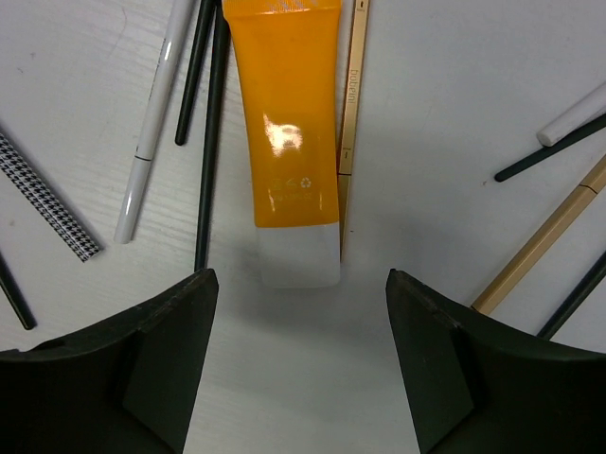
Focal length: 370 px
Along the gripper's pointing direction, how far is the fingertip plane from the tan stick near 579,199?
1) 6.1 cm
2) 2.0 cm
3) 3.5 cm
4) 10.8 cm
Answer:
3) 3.5 cm
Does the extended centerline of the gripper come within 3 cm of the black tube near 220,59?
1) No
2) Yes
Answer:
1) No
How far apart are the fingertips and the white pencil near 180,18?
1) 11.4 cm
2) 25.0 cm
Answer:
1) 11.4 cm
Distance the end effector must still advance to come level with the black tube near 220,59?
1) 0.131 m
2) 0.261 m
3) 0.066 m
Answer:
3) 0.066 m
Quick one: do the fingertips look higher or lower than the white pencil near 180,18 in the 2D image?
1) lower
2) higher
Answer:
1) lower
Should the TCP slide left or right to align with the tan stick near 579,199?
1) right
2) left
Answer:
1) right
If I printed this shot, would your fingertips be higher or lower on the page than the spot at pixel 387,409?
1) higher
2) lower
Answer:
1) higher
